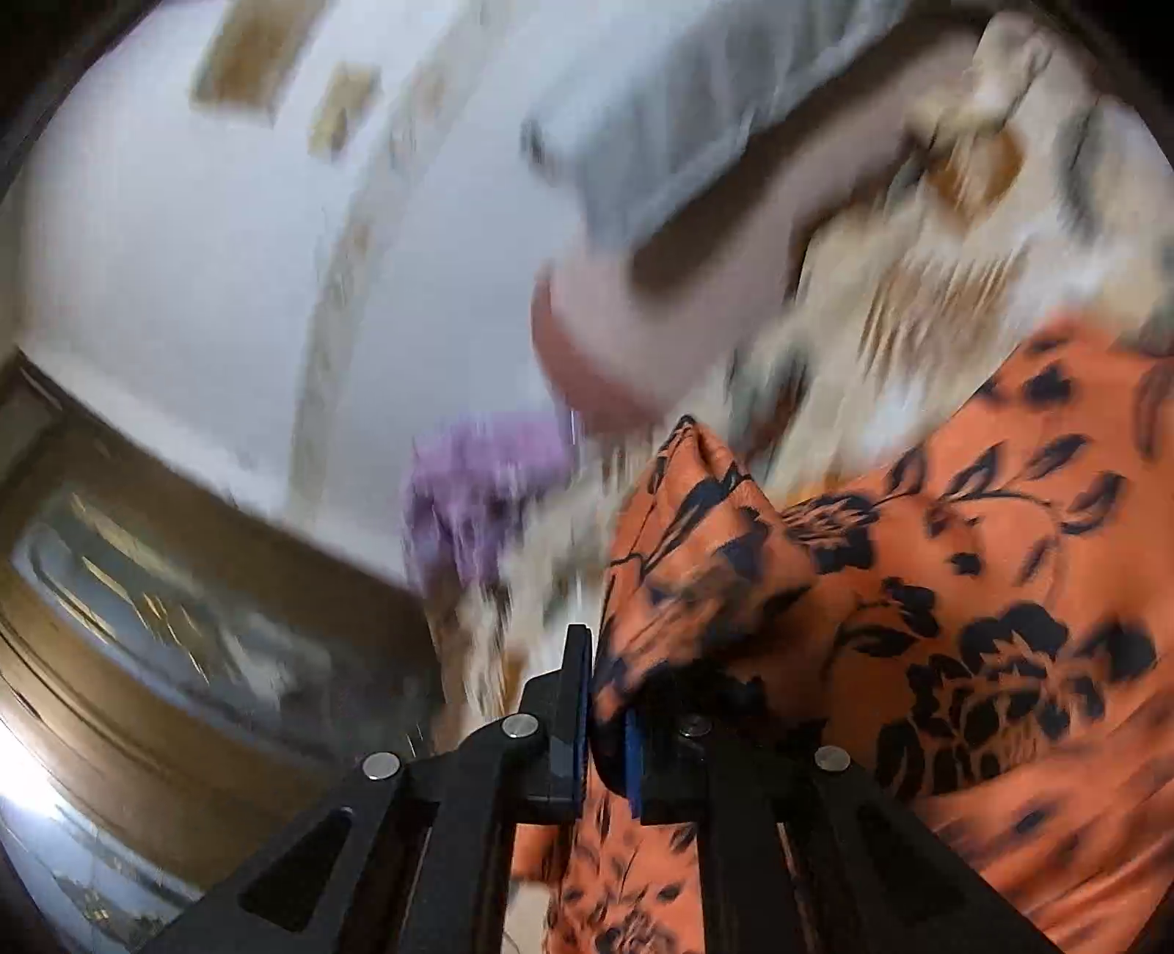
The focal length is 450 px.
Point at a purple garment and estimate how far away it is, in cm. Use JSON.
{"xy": [475, 475], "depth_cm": 54.9}
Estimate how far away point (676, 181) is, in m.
0.276
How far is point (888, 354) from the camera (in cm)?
24.9
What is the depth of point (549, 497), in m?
0.559
